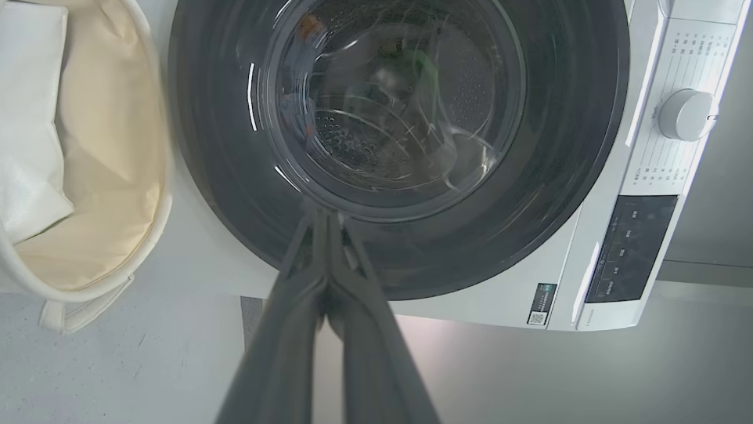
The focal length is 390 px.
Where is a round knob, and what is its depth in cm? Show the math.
Position in the image: (685, 116)
Edge pixels: (685, 88), (685, 141)
Size in pixels = 141 - 88 = 53 px
True size ≈ 6.0 cm
Depth = focal length × true size / size in pixels = 390 × 6.0 / 53 = 44.2 cm
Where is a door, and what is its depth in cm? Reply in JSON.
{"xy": [207, 142], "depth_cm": 43.6}
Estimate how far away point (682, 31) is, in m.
0.392
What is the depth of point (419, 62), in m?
0.421
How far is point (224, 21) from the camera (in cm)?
37.9
